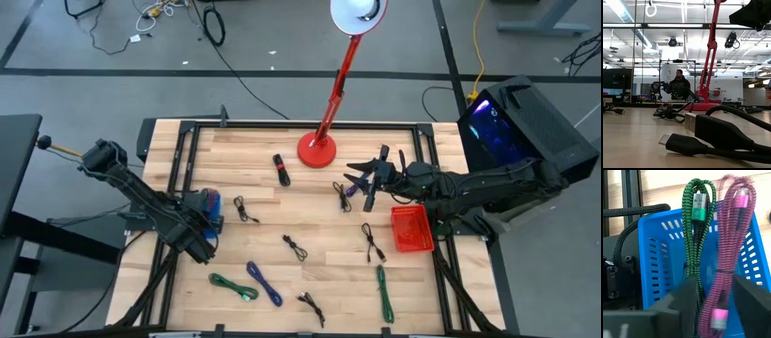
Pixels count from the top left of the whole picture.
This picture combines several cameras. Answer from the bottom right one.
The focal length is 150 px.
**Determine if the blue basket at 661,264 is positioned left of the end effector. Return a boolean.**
True

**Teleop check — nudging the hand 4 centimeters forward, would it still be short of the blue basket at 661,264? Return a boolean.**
True

